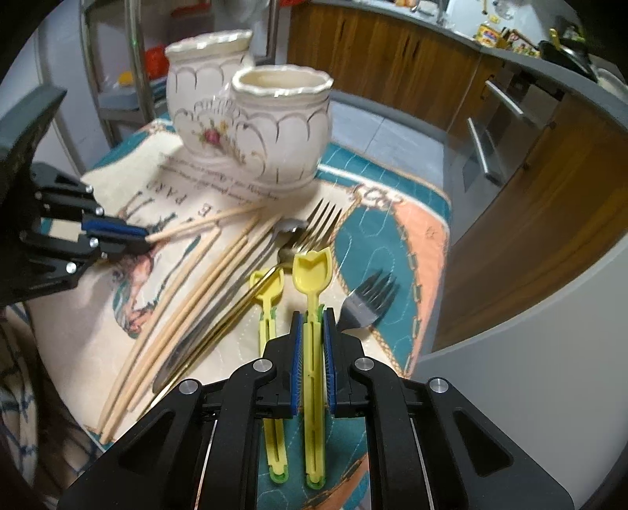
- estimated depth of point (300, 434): 11.6 centimetres.
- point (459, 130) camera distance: 100.1 centimetres.
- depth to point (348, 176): 23.5 centimetres.
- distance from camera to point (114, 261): 15.3 centimetres.
